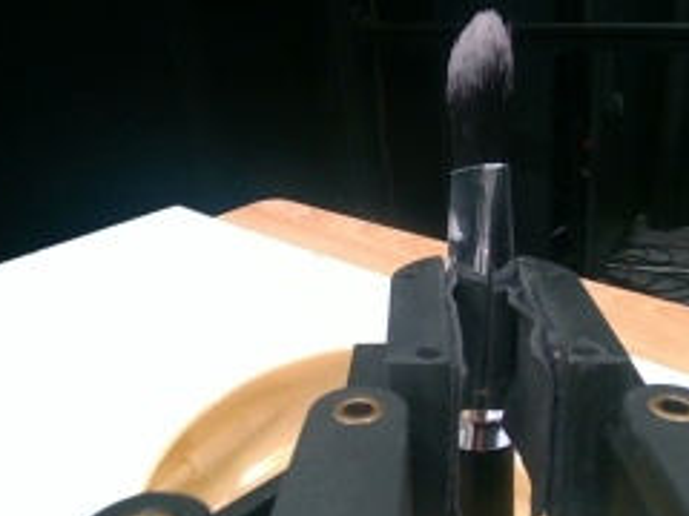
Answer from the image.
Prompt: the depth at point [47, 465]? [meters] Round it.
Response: about 0.28 meters

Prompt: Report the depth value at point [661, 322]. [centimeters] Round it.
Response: about 35 centimeters

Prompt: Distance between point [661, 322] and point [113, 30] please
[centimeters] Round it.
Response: about 111 centimeters

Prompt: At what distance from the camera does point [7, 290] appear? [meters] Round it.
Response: about 0.46 meters

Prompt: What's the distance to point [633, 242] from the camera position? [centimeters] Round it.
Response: about 195 centimeters

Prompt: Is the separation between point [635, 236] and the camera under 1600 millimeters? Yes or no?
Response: no

